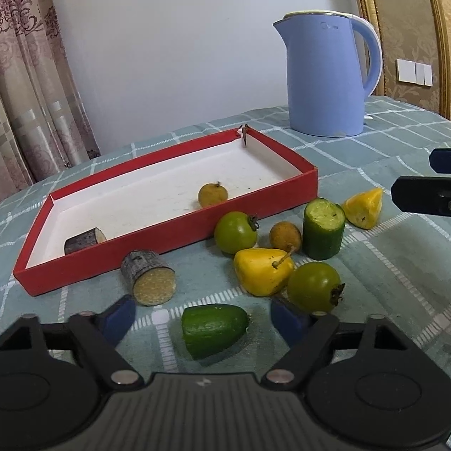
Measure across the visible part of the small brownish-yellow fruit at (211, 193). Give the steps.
True size ~ 3.0 cm
Endpoints: (198, 197), (227, 190)
Apparent size = sqrt((227 - 198)**2 + (197 - 190)**2) = 30 px
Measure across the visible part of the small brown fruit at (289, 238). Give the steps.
True size ~ 2.7 cm
Endpoints: (270, 230), (302, 243)
Apparent size = sqrt((302 - 270)**2 + (243 - 230)**2) = 35 px
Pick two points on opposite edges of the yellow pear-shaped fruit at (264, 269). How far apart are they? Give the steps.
True size ~ 3.5 cm
Endpoints: (264, 248), (264, 297)
Apparent size = 297 - 248 = 49 px
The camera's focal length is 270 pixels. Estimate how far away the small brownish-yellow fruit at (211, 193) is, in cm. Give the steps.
Distance from the camera = focal length * true size / apparent size = 270 * 3.0 / 30 = 27.0 cm
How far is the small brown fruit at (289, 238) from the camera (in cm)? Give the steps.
Distance from the camera = focal length * true size / apparent size = 270 * 2.7 / 35 = 20.8 cm
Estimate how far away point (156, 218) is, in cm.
28.8
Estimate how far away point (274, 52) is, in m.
0.977
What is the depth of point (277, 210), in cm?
24.4
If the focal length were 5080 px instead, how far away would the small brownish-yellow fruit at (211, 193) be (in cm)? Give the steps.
Distance from the camera = focal length * true size / apparent size = 5080 * 3.0 / 30 = 508.0 cm
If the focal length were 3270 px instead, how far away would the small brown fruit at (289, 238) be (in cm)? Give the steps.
Distance from the camera = focal length * true size / apparent size = 3270 * 2.7 / 35 = 252.3 cm
